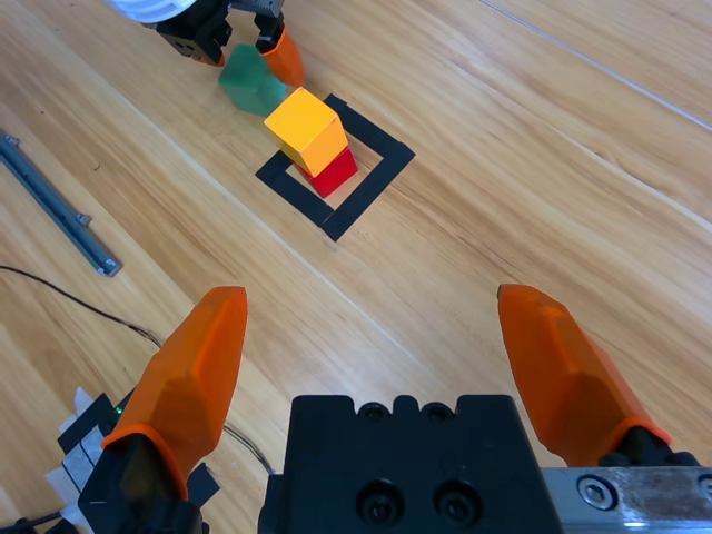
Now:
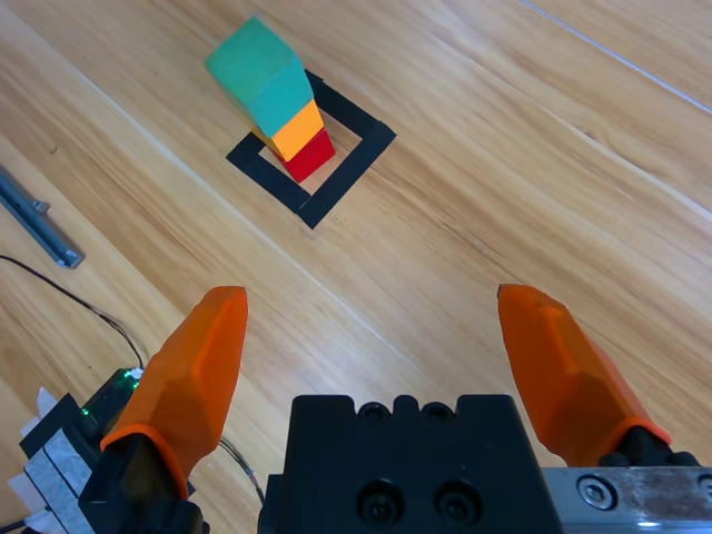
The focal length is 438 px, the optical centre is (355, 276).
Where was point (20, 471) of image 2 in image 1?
[58, 465]
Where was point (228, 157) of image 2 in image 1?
[257, 174]
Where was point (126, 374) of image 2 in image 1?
hidden
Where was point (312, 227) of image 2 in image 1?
[334, 240]
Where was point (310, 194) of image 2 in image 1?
[334, 209]
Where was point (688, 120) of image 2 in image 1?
[695, 141]
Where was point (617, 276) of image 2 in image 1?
[628, 289]
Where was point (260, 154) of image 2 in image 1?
[287, 171]
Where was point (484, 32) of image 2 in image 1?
[499, 59]
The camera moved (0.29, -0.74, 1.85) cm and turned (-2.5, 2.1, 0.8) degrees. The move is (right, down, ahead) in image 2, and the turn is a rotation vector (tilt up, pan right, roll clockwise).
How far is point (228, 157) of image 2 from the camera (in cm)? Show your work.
Same point in image 1: (257, 174)
Lens distortion: small
With the camera's turn undone = (257, 174) rotated by (2.5, -2.1, -0.8) degrees = (237, 154)
Disparity in x = 237 - 228 = 9 px, too small to triangulate
Depth by eye ≈ 36.6 cm
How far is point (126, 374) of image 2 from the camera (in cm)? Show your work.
Same point in image 1: hidden, so can't triangulate
Depth by eye ≈ 33.4 cm
